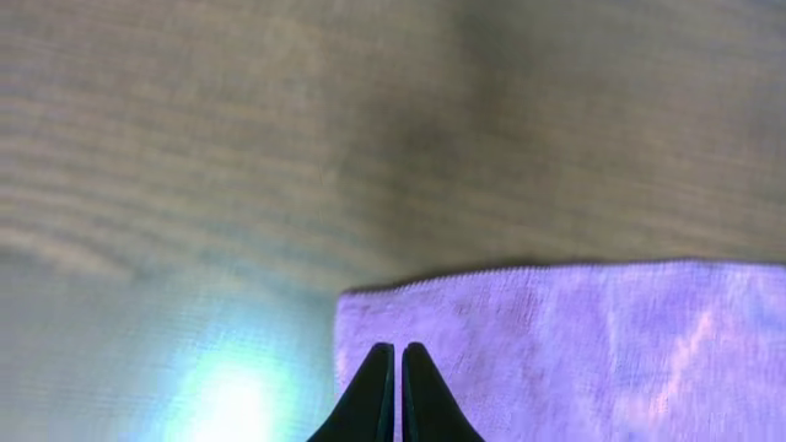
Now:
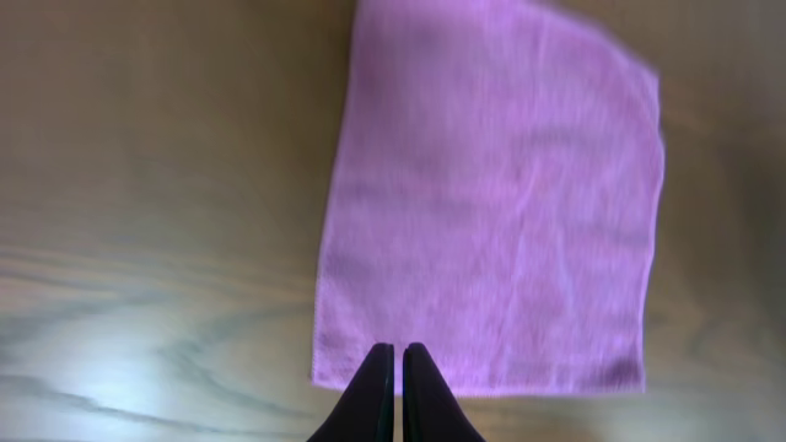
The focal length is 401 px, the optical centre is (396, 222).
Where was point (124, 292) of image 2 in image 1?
out of view
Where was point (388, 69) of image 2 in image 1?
[480, 367]
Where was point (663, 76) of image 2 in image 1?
out of view
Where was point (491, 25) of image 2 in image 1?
[630, 282]
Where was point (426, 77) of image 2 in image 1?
[532, 371]
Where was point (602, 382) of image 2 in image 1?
out of view
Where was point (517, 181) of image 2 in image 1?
out of view
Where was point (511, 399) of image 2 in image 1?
out of view
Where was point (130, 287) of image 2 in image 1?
out of view
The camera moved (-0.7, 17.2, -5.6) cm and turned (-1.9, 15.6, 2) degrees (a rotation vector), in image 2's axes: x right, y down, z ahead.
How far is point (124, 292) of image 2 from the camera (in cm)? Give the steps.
Same point in image 1: out of view, so can't triangulate
Depth ≈ 21.5 cm
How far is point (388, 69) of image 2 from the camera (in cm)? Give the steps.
Same point in image 1: (480, 367)
Lens distortion: small
Without the rotation = (480, 367) rotated by (1.9, -15.6, -2) degrees = (374, 348)
Shift in y = 348 − 69 = 279 px
Pixels from centre = 348 − 222 = 126 px
Depth = (focal length × move down − pixels from centre × move ahead) ÷ shift = (401 × 17.2 − 126 × (-5.6)) ÷ 279 = (6897.2 − (-705.6)) ÷ 279 = 7602.8 ÷ 279 = 27.3 cm
